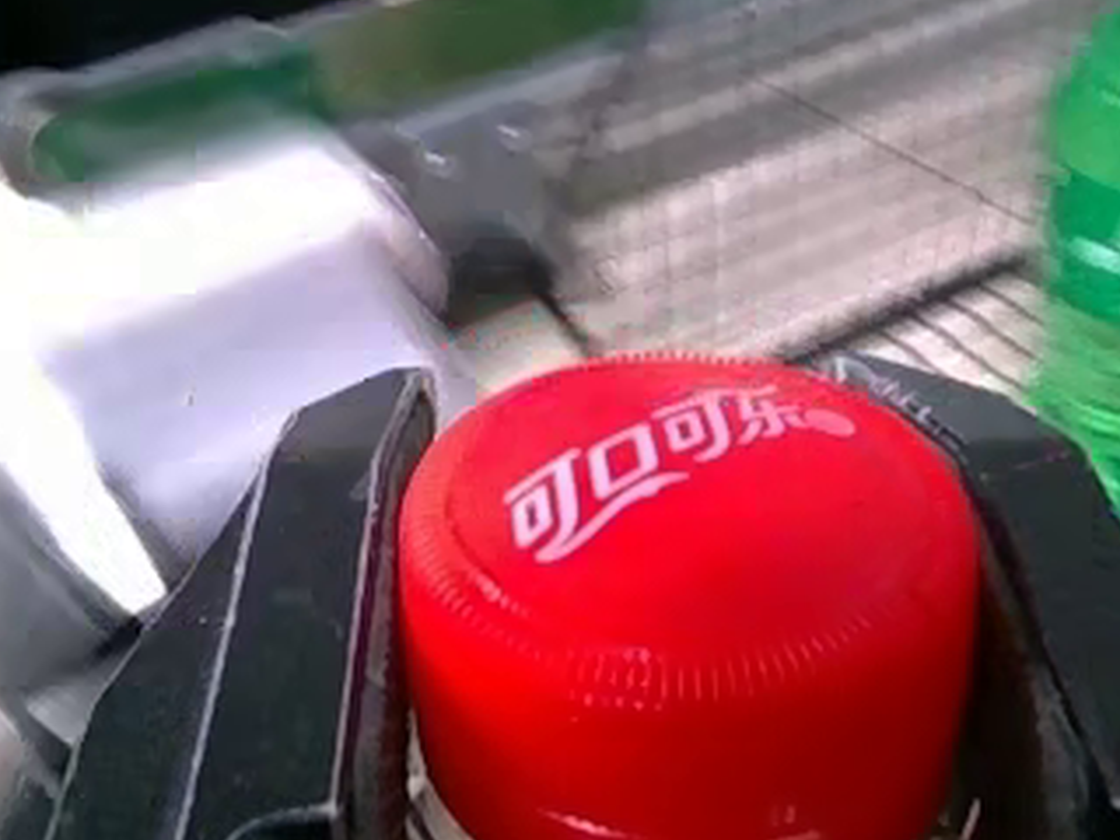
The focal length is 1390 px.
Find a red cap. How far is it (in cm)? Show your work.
Position in the image: (687, 603)
Edges: (407, 645), (974, 645)
Size in the image = 974 − 407 = 567 px
Real size ≈ 2.7 cm
Distance from the camera = focal length × real size ÷ size in the image = 1390 × 2.7 ÷ 567 = 6.6 cm
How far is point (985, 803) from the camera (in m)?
0.07
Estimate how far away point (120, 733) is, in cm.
6.4
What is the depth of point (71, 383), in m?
0.11
